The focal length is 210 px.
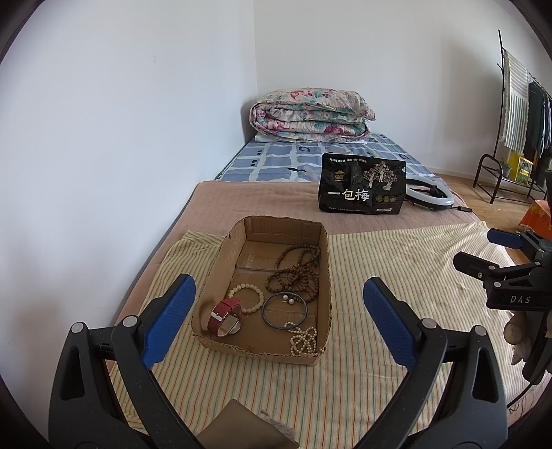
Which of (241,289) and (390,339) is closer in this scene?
(390,339)

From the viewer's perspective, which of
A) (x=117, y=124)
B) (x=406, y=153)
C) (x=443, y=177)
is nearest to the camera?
(x=117, y=124)

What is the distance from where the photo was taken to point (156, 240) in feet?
1.50

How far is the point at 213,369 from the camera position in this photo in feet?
0.76

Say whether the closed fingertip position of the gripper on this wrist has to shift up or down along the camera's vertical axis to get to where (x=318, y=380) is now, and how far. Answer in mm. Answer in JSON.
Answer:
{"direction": "down", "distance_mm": 181}

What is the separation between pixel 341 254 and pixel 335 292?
3.87 inches

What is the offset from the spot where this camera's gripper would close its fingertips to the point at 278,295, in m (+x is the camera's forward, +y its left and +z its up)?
(0.204, -0.002, -0.093)

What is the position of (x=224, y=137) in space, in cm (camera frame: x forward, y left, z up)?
(89.0, 23.7, 36.3)

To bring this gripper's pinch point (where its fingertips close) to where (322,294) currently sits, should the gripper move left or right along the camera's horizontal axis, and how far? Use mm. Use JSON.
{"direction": "right", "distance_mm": 70}

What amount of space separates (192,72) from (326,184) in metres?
0.55

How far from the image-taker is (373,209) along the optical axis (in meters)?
0.52

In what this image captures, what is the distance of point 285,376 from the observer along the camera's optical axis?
0.742ft

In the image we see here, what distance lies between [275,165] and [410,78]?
58.17 inches

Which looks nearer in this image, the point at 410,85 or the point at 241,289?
the point at 241,289

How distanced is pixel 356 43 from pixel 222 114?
127.0cm

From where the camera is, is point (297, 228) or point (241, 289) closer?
point (241, 289)

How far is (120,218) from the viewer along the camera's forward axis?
33.6 cm

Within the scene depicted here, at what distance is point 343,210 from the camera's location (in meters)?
0.54

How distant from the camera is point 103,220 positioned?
0.29m

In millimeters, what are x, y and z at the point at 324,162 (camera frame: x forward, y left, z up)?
(503, -116, 137)

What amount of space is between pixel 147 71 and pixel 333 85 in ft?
4.76

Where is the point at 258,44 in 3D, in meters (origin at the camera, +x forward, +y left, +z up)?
(1.230, 0.142, 1.330)

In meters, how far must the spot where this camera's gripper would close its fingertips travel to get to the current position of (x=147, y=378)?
0.10

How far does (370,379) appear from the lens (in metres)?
0.21

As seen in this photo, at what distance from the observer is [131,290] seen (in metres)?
0.35

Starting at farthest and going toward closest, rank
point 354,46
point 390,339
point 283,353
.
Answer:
1. point 354,46
2. point 283,353
3. point 390,339

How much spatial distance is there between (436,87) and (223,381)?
7.229 feet
